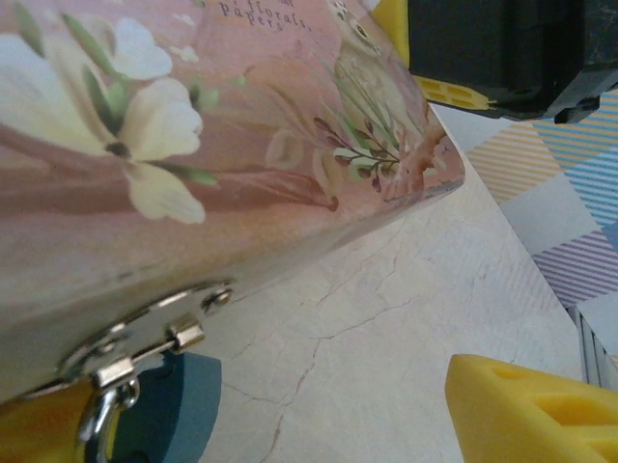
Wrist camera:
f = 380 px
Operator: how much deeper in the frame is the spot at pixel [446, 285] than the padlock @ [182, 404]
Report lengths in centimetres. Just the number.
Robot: 19.3
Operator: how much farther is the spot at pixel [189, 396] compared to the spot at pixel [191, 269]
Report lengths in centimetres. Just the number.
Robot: 4.0
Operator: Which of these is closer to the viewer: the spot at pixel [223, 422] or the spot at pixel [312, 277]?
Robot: spot at pixel [223, 422]
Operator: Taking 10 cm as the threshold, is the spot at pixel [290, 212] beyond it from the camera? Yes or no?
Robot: No.
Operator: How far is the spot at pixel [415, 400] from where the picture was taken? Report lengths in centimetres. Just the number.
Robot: 19.5
